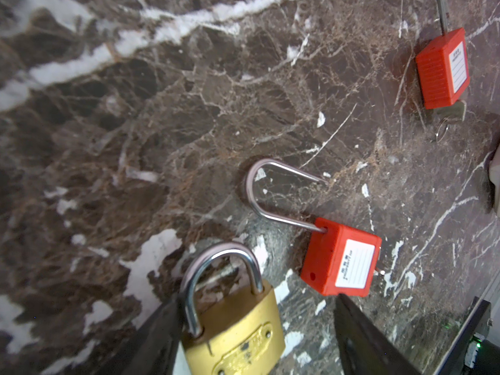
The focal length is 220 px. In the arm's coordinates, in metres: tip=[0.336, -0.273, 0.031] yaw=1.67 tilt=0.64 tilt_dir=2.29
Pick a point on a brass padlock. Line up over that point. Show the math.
Brass padlock: at (236, 326)
Spot straight below the gripper: (232, 282)
Offset right in the image ≈ -0.006 m
Offset up in the image ≈ -0.009 m
Image right, in the arm's axes = (cos(yaw), sin(yaw)) = (cos(1.67), sin(1.67)) = (-0.099, 0.995)
Image up, in the arm's axes = (-sin(yaw), cos(yaw)) = (-0.995, -0.099)
Move = offset right * image right + offset up * image up = -0.006 * (-0.099, 0.995) + (-0.009) * (-0.995, -0.099) = (0.010, -0.005) m
Target = tip + move = (0.336, -0.273) + (0.010, -0.005) = (0.346, -0.278) m
Length of the move = sqrt(0.010^2 + (-0.005)^2) = 0.011 m
Lined up before moving (within 0.02 m)? 0.011 < 0.02, so yes
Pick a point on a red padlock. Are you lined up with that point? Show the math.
Red padlock: at (342, 257)
Spot straight below the gripper: (232, 282)
Offset right in the image ≈ 0.061 m
Offset up in the image ≈ 0.006 m
Image right, in the arm's axes = (cos(yaw), sin(yaw)) = (cos(1.67), sin(1.67)) = (-0.099, 0.995)
Image up, in the arm's axes = (-sin(yaw), cos(yaw)) = (-0.995, -0.099)
Move = offset right * image right + offset up * image up = 0.061 * (-0.099, 0.995) + 0.006 * (-0.995, -0.099) = (-0.012, 0.060) m
Target = tip + move = (0.336, -0.273) + (-0.012, 0.060) = (0.324, -0.213) m
Length of the move = sqrt((-0.012)^2 + 0.060^2) = 0.061 m
Lined up (within 0.02 m)? 0.061 >= 0.02, so no
